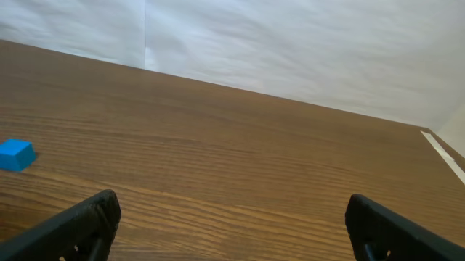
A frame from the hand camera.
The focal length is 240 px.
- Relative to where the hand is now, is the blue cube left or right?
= left
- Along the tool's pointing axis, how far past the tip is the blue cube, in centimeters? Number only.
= 15.4
